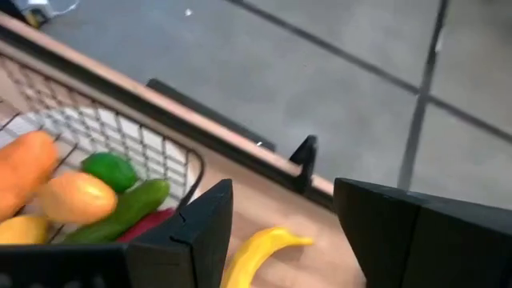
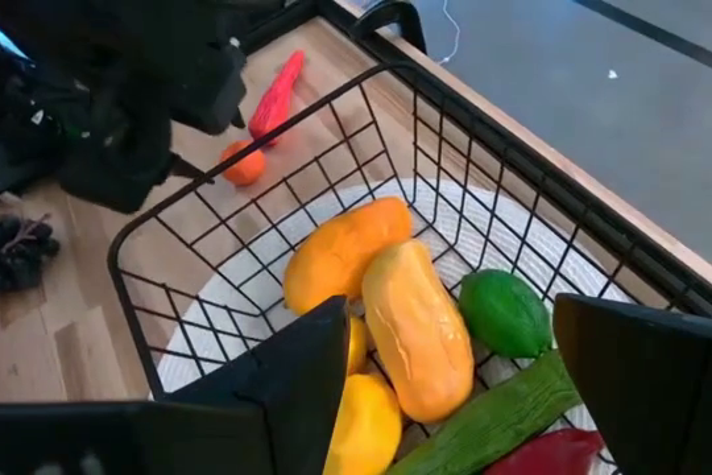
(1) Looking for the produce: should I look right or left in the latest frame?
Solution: right
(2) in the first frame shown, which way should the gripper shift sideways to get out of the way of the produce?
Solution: right
